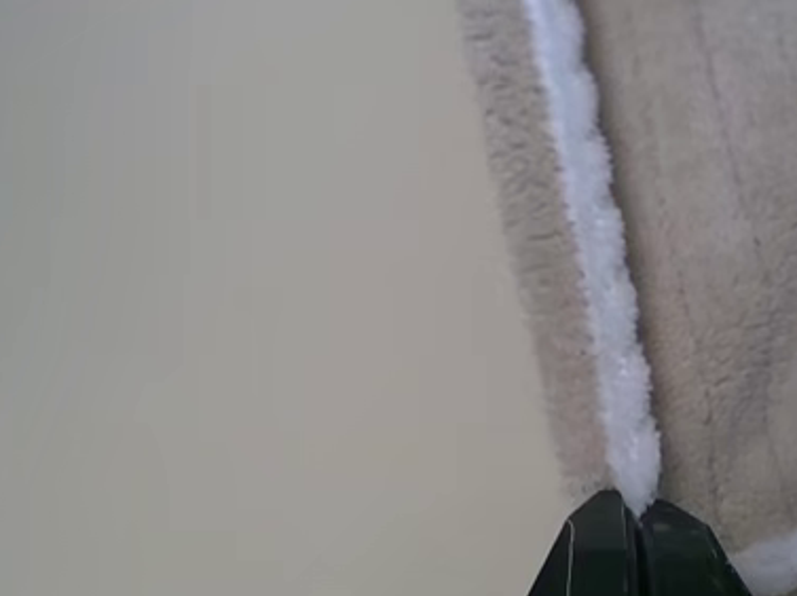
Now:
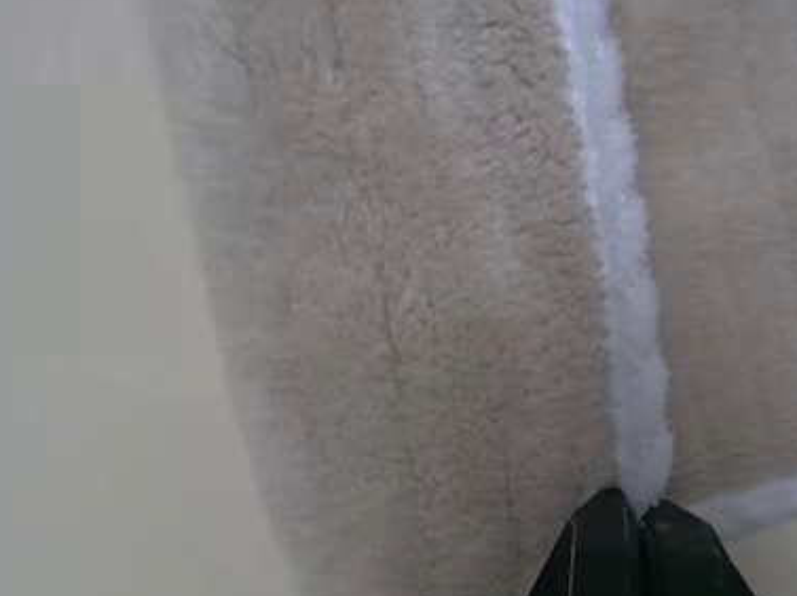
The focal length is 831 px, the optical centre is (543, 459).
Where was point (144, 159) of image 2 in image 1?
[482, 257]
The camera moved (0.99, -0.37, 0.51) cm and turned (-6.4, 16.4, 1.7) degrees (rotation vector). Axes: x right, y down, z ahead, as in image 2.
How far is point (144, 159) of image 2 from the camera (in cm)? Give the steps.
Same point in image 1: (482, 257)
Lens distortion: small
Corrected for the turn = (482, 257) rotated by (6.4, -16.4, -1.7) degrees = (215, 143)
Disparity in x = 215 - 144 = 71 px
Pixels from centre = 215 - 543 = -328 px
Depth = (focal length · move right - pixels from centre · move ahead) / disparity = (831 · 0.99 - (-328) · 0.51) / 71 = (822.69 - (-167.28)) / 71 = 989.97 / 71 = 13.9 cm
